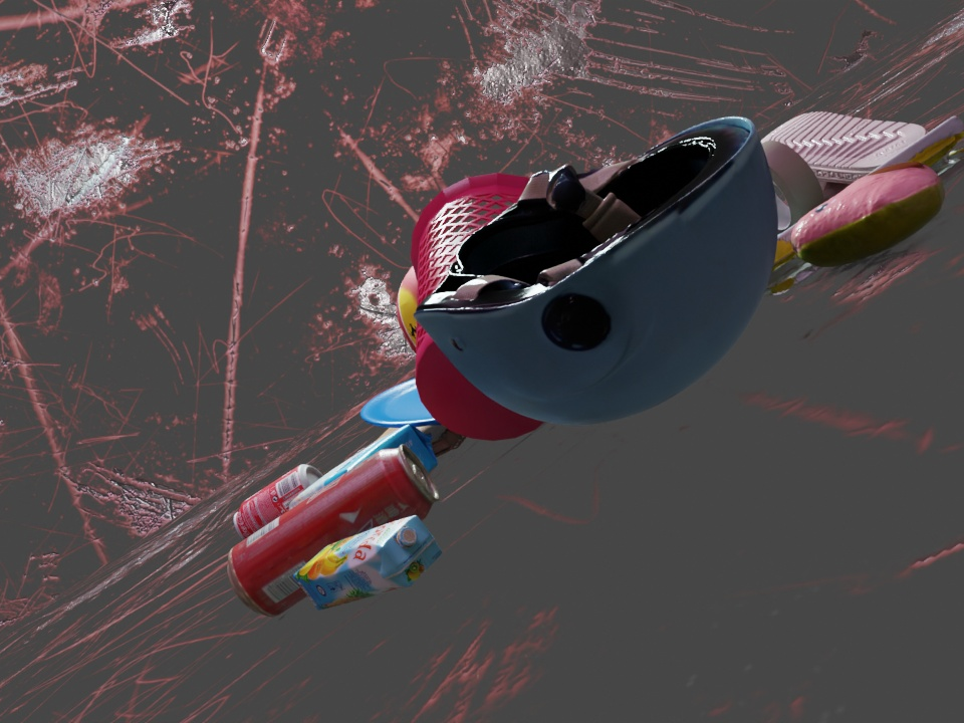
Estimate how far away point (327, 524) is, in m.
0.713
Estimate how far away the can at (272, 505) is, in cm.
109.0
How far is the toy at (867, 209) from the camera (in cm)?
64.8
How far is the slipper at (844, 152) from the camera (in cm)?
93.9
